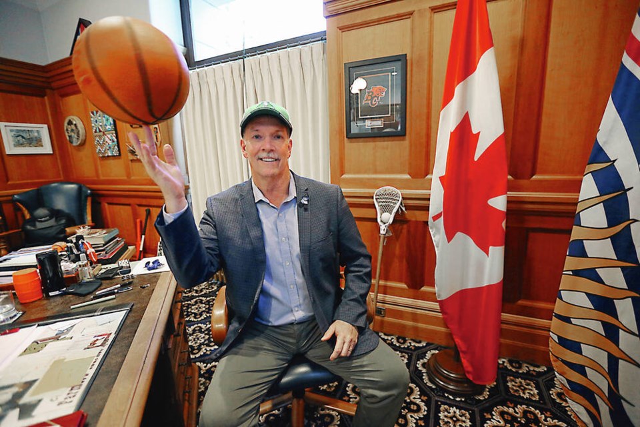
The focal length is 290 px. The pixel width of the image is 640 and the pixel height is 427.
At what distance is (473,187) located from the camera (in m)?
1.61

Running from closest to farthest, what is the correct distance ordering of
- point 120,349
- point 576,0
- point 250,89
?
point 120,349 < point 576,0 < point 250,89

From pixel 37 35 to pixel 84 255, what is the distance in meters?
4.37

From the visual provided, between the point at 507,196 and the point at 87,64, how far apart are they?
2.13 m

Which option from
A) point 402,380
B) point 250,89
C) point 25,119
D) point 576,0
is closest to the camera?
point 402,380

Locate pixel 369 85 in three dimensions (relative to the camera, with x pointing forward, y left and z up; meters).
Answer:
(2.07, -0.36, 0.92)

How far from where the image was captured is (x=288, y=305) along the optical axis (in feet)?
4.44

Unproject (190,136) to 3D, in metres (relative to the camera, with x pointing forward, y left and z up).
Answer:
(3.35, 1.50, 0.89)

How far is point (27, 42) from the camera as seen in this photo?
3758 millimetres

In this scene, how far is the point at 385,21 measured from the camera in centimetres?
197

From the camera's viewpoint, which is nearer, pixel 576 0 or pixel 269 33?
pixel 576 0

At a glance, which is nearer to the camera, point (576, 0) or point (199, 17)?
point (576, 0)

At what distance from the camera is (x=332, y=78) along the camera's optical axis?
2186 mm

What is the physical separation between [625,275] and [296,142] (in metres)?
2.37

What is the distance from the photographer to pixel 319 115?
8.66 feet

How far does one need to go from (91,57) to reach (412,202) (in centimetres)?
185

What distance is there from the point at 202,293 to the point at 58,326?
2.15 m

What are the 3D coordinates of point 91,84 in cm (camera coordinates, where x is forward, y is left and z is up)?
(79, 63, 35)

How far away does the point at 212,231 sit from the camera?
132 cm

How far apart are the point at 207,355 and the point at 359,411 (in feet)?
4.35

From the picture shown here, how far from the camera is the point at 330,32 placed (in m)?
2.15

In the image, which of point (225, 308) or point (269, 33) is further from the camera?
point (269, 33)

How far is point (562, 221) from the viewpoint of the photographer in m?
1.76
